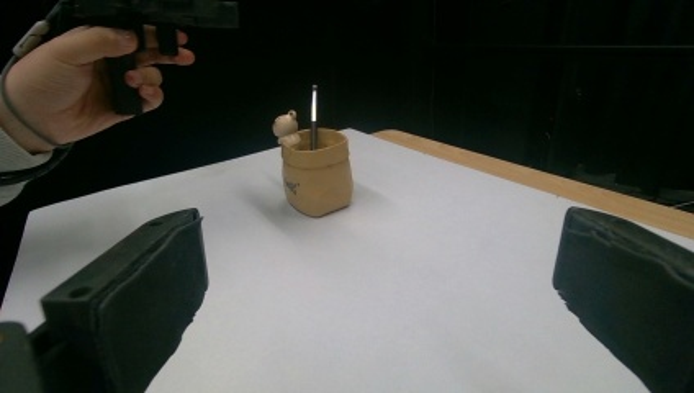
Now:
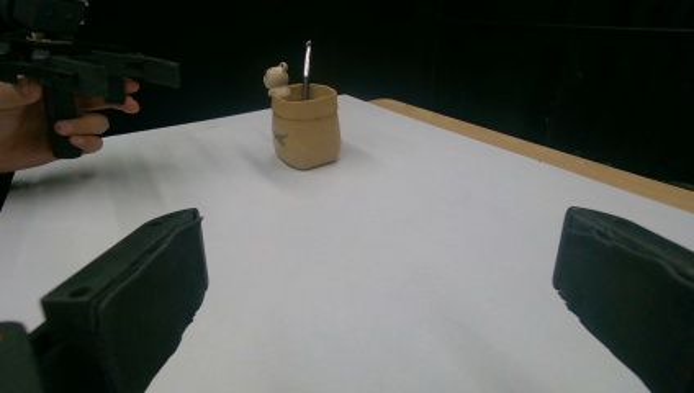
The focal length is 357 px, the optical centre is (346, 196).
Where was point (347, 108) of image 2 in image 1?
[354, 145]
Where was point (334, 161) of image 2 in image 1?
[348, 205]
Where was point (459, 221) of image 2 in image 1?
[484, 270]
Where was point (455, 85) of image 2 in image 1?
[455, 110]
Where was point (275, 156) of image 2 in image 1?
[287, 203]
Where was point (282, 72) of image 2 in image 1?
[291, 121]
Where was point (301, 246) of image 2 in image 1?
[323, 307]
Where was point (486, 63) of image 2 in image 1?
[484, 86]
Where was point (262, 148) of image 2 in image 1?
[272, 193]
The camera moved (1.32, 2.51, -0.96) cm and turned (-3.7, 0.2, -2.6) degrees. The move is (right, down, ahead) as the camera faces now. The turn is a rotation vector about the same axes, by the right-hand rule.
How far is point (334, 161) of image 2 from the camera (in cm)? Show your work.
In image 1: (348, 205)
Lens distortion: small
Without the rotation = (348, 205) rotated by (3.7, -0.2, 2.6) degrees = (347, 182)
Disparity in y = 182 - 161 = 21 px
Pixels from centre = 182 - 196 = -14 px
Depth = (focal length × move down - pixels from centre × move ahead) / disparity = (357 × 2.51 - (-14) × (-0.96)) / 21 = (896.07 - 13.44) / 21 = 882.63 / 21 = 42.0 cm
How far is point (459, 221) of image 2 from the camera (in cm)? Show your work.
In image 1: (484, 270)
Lens distortion: small
Without the rotation = (484, 270) rotated by (3.7, -0.2, 2.6) degrees = (478, 252)
Disparity in y = 252 - 221 = 31 px
Pixels from centre = 252 - 196 = 56 px
Depth = (focal length × move down - pixels from centre × move ahead) / disparity = (357 × 2.51 - 56 × (-0.96)) / 31 = (896.07 - (-53.76)) / 31 = 949.83 / 31 = 30.6 cm
